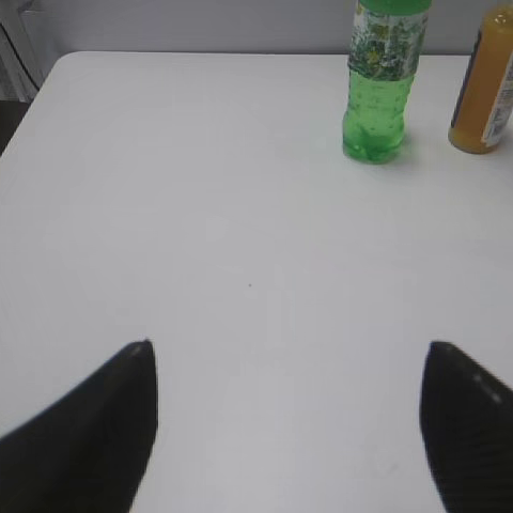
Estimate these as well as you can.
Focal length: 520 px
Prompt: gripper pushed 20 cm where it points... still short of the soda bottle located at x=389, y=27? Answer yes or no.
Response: Yes

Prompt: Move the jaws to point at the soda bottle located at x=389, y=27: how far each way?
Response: 7.8 cm right; 8.2 cm up

